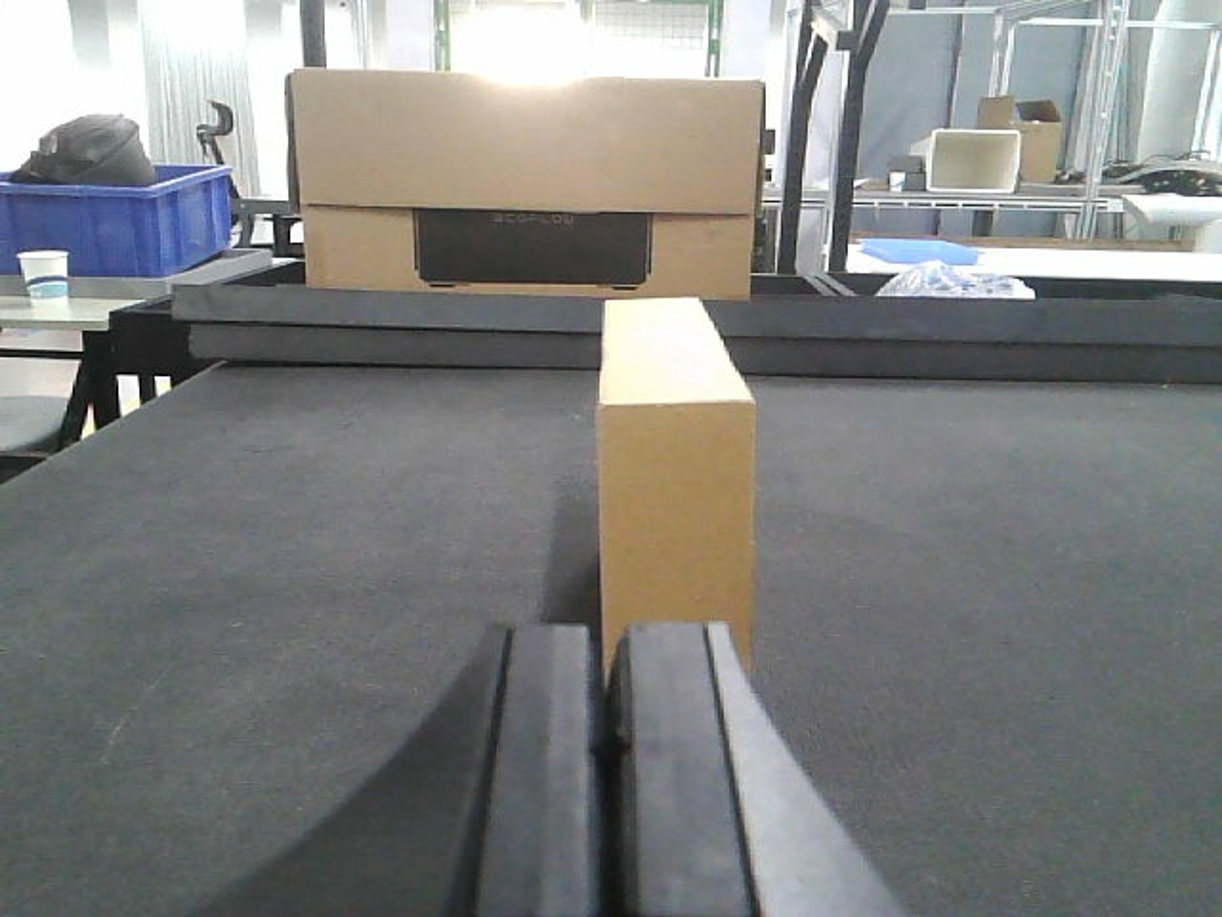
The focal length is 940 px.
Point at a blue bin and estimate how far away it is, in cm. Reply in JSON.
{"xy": [119, 209], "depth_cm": 158.2}
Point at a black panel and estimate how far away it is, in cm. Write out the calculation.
Pixel: (535, 249)
Endpoints: (416, 246), (649, 250)
Size in pixels = √((649 - 416)² + (250 - 246)²) = 233 px
Actual size ≈ 24.7 cm
Depth = focal length · actual size / size in pixels = 940 · 24.7 / 233 = 99.6 cm
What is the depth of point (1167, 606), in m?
0.520
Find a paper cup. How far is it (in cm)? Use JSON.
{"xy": [41, 272], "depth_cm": 146.1}
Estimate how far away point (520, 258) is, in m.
1.006
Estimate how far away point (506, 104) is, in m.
0.947
